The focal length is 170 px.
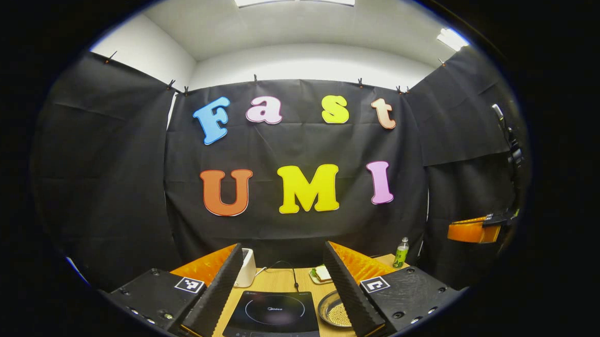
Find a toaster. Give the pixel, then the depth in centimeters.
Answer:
[246,268], 50.6 centimeters

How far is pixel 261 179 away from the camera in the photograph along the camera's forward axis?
0.835 metres

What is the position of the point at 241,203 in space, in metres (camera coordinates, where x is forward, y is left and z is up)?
(0.797, 0.302, -0.204)

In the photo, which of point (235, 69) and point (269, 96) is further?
point (235, 69)

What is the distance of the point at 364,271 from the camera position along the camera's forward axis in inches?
3.19

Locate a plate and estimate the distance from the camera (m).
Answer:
(317, 280), 0.556 m

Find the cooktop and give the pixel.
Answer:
(273, 316)

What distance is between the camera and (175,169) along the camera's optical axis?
2.557ft

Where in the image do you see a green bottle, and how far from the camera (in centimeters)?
(399, 252), 54.4 centimeters

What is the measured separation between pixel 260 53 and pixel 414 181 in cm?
185.7

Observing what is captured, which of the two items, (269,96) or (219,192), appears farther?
(269,96)

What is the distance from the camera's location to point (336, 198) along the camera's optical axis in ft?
2.804

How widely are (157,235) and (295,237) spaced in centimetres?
79.1

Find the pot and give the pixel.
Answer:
(334, 312)

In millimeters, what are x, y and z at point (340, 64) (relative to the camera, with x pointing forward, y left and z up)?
(1190, -397, 1093)

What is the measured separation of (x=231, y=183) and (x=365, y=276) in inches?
33.12

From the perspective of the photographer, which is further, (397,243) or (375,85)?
(375,85)

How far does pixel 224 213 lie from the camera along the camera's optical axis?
0.775m

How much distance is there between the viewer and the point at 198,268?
77mm

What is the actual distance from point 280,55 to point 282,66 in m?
0.250

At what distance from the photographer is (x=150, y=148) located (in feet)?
2.093

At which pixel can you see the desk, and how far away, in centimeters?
(278, 280), 57.0 centimeters

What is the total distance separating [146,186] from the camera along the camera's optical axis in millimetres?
586
